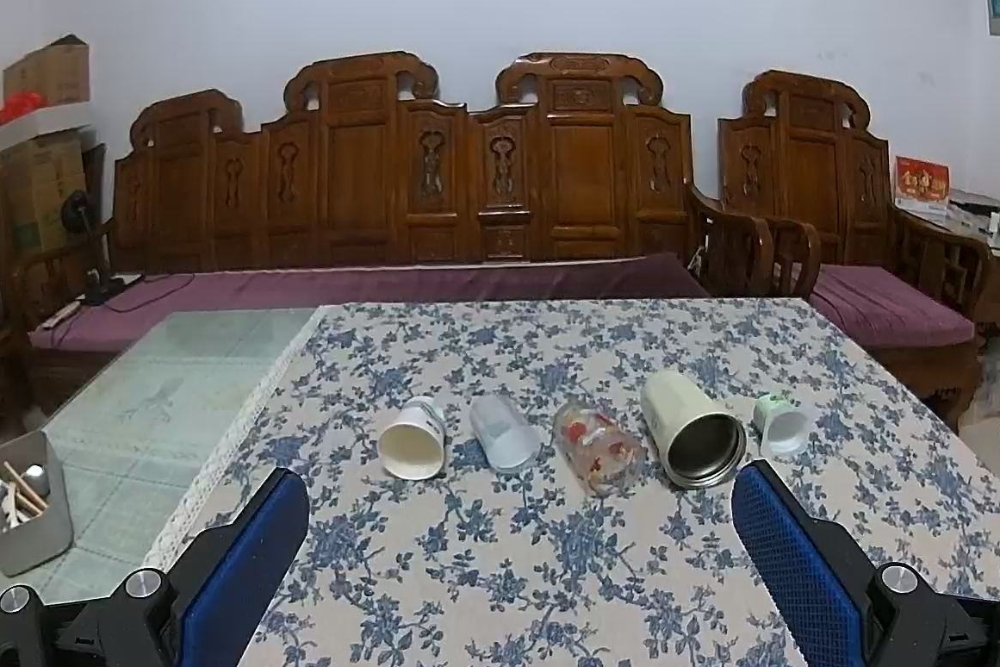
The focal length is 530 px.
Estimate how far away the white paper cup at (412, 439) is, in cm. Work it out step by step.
Actual size ≈ 9.0 cm
Opposite edges: (412, 398), (412, 480)
Size in pixels = 480 - 398 = 82 px
Depth = focal length × actual size / size in pixels = 530 × 9.0 / 82 = 58.2 cm
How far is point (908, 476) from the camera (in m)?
0.491
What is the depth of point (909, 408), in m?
0.622
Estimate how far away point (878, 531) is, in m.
0.424
